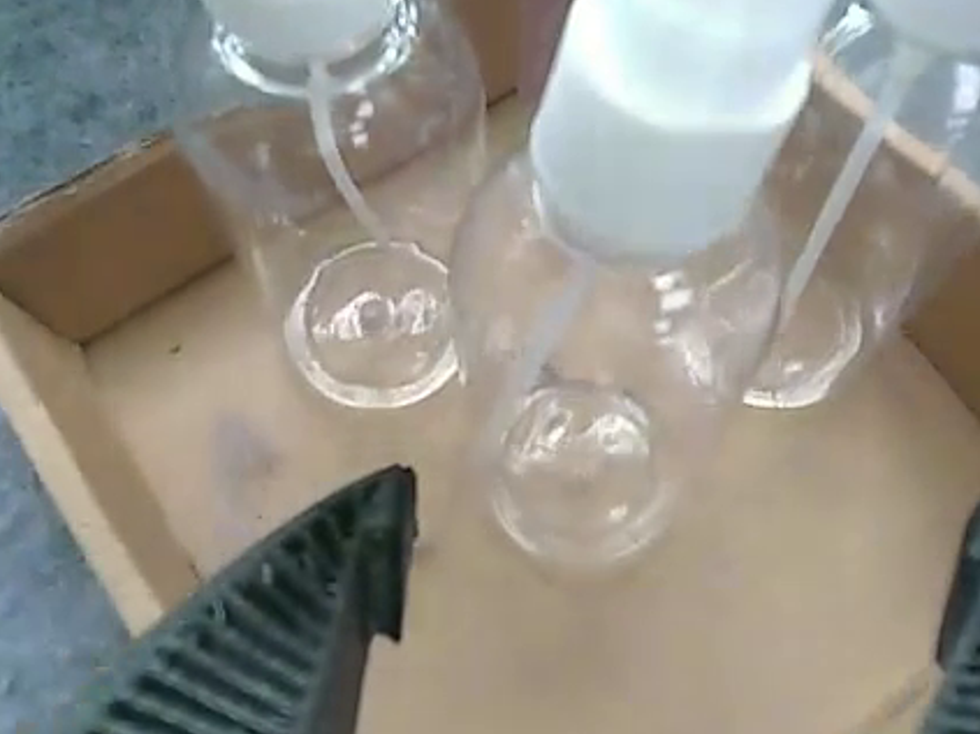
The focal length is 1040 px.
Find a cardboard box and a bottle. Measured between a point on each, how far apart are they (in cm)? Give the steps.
Cardboard box: pixel (719, 695), depth ≈ 18.6 cm
Bottle: pixel (332, 93), depth ≈ 11.9 cm
Difference in the image plane ≈ 11.0 cm
Depth difference = 18.6 - 11.9 = 6.7 cm
Total distance = sqrt(difference in the image plane^2 + depth difference^2) = sqrt(11.0^2 + 6.7^2) = 12.9 cm
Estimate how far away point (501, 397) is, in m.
0.134
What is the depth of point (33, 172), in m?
0.230
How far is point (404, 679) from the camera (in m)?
0.186
